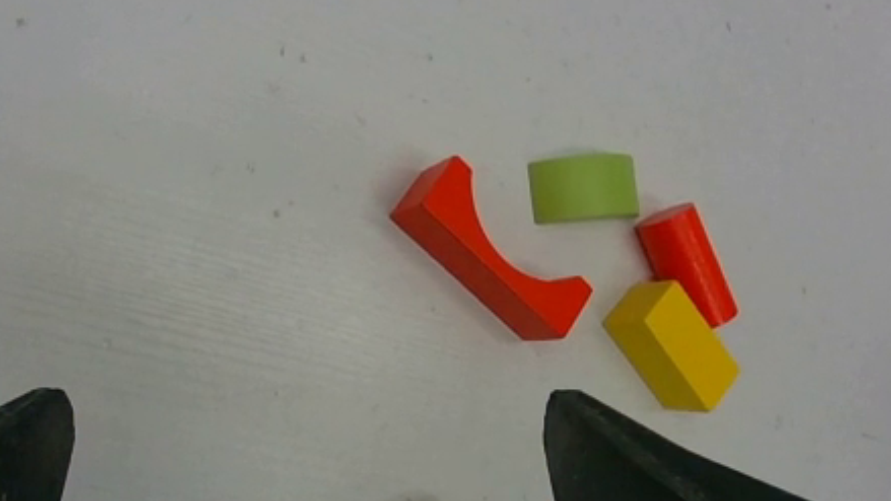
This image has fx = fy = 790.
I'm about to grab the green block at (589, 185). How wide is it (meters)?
I'd put it at 0.025 meters.

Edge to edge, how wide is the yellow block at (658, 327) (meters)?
Around 0.033 meters, I'd say.

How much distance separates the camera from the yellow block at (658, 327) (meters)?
Approximately 0.309 meters.

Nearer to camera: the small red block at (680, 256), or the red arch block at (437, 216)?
Should be the red arch block.

